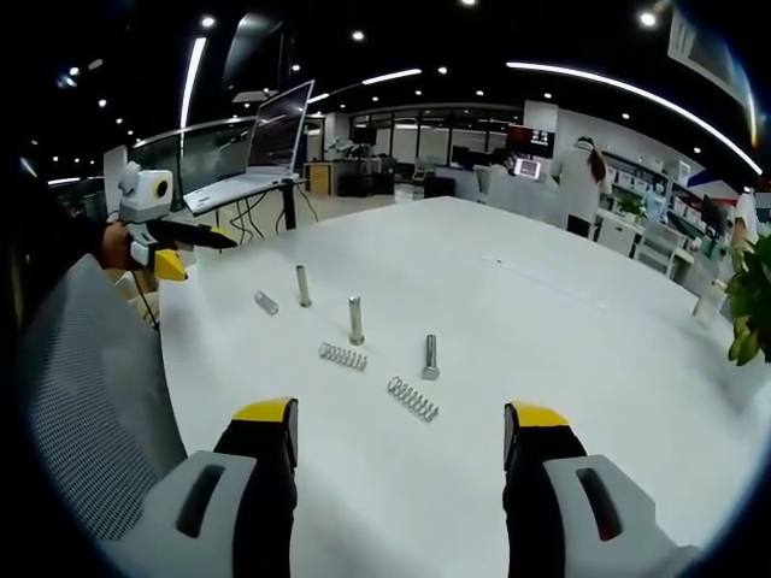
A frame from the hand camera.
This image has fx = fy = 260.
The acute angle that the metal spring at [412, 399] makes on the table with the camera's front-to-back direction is 43 degrees.
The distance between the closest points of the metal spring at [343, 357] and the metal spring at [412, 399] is 3.2 centimeters.
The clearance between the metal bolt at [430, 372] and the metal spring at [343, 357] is 5.8 centimeters.
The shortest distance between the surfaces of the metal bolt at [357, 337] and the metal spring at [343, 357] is 1.6 centimeters.
